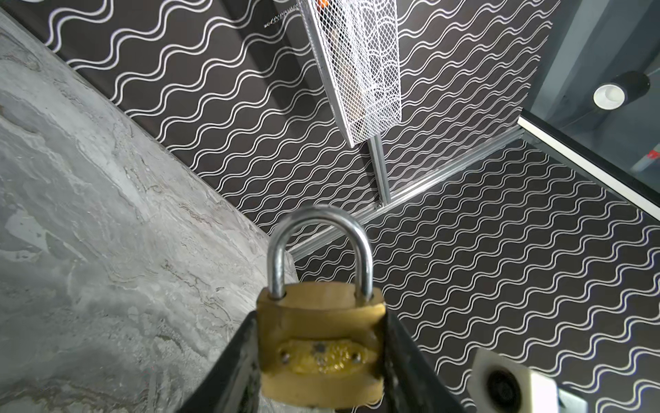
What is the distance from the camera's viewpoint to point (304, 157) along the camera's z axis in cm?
60.9

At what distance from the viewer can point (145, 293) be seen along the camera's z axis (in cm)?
25.8

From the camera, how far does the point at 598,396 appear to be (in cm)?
47.1

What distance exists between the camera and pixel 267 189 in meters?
0.631

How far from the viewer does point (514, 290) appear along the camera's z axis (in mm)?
612

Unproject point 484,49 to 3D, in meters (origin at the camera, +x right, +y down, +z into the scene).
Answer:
(0.407, -0.341, 0.585)

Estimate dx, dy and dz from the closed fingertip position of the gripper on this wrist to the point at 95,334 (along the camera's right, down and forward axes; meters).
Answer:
(-0.197, 0.063, 0.105)

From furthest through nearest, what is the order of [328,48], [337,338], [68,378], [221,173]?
[221,173], [328,48], [68,378], [337,338]

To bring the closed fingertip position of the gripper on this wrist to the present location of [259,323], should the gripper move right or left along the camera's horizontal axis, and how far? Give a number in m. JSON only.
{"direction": "left", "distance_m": 0.022}

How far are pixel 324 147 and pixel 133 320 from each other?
1.596 feet

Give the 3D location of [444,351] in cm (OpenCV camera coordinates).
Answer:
(31.2, 38.3, 59.7)

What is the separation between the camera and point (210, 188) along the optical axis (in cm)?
49.8

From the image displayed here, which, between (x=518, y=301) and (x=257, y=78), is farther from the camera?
(x=518, y=301)

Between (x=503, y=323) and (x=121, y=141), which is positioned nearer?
(x=121, y=141)

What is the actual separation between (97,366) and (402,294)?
0.685m

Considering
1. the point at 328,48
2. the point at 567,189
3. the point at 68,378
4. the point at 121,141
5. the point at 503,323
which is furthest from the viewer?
the point at 567,189

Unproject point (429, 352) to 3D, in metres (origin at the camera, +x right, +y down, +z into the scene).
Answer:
(0.277, 0.392, 0.606)

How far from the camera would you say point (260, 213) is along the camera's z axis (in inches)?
26.99

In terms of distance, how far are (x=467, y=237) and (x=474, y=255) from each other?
5.6 cm

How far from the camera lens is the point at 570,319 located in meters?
0.544

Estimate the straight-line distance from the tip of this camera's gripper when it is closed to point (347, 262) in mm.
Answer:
753

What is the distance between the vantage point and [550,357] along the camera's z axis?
52.5 centimetres

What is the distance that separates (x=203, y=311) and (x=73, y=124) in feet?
0.871

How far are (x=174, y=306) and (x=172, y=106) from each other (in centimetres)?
31.4

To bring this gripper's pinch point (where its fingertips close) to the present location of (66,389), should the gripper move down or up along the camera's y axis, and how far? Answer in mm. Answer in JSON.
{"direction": "down", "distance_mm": 84}

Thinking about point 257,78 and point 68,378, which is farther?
point 257,78

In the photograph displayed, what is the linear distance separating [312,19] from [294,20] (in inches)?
5.60
